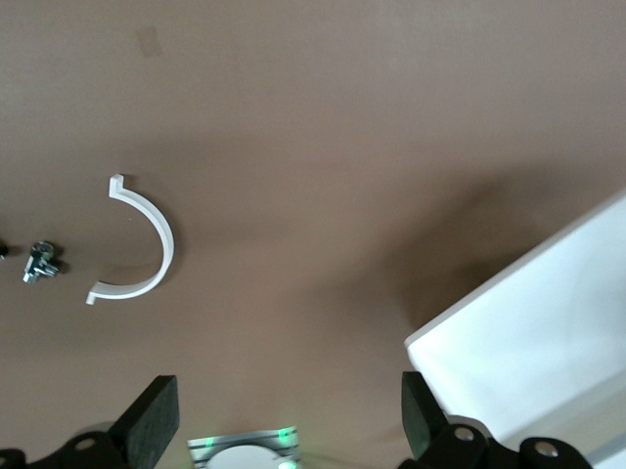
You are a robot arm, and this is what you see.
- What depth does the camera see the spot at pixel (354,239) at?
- 56.0 cm
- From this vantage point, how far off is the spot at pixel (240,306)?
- 58.7 cm
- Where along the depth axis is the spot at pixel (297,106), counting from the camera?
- 47.9 cm
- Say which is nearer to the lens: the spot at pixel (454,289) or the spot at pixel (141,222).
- the spot at pixel (141,222)
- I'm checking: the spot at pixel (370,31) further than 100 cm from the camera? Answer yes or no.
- no
